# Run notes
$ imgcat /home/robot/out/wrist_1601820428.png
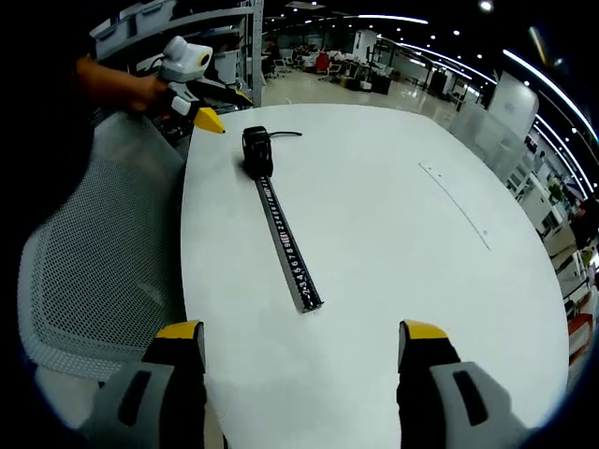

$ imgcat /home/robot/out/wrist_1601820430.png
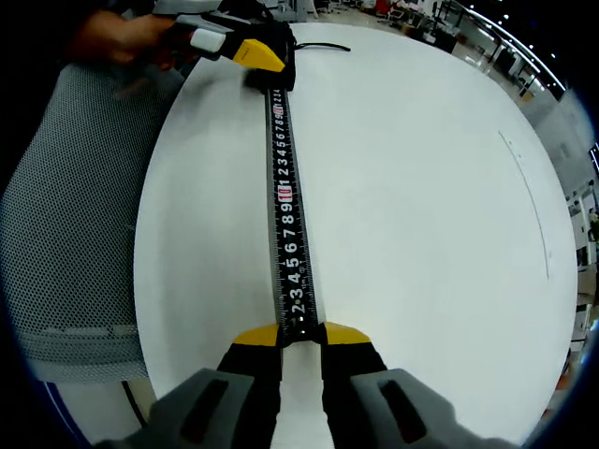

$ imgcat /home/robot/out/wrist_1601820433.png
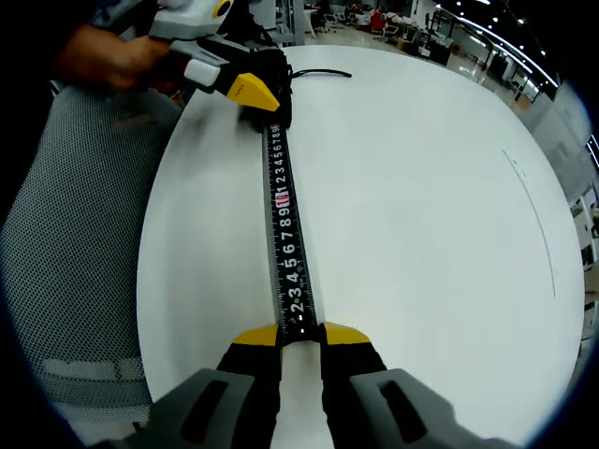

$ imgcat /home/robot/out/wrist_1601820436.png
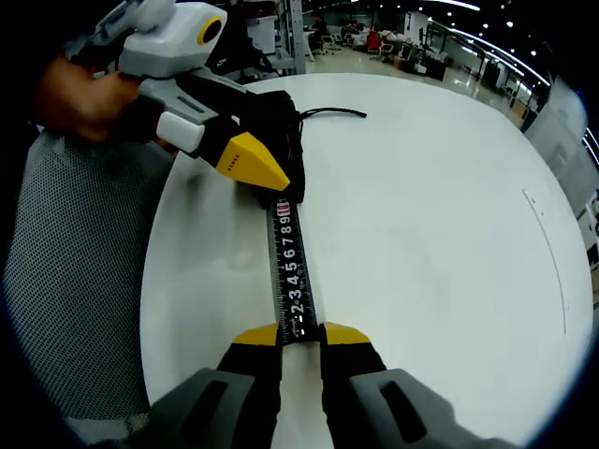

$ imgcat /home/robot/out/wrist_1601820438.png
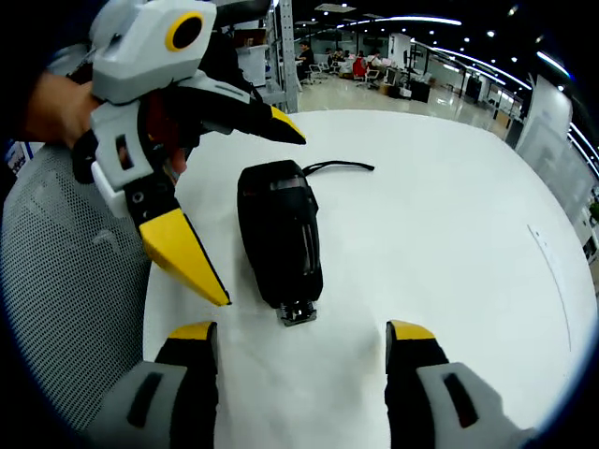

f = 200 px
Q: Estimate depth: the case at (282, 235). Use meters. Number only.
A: 0.108
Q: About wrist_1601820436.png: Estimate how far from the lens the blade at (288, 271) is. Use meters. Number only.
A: 0.130
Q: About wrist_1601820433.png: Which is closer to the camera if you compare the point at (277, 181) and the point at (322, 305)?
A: point at (322, 305)
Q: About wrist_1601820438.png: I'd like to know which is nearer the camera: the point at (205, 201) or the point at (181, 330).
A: point at (181, 330)
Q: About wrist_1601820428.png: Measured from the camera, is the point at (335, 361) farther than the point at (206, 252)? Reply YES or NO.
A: NO
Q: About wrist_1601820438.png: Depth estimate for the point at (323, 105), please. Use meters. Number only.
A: 2.513
